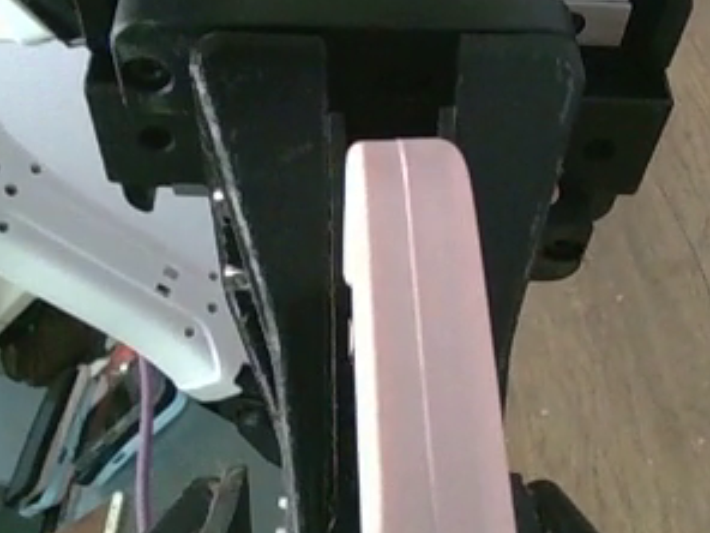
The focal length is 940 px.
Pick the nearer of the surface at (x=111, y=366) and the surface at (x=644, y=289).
the surface at (x=644, y=289)
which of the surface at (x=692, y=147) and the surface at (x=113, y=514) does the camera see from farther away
the surface at (x=113, y=514)
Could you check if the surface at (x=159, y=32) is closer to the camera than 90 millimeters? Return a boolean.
false
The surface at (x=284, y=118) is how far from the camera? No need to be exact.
~132 millimeters
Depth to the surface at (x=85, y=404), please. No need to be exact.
~1016 millimeters
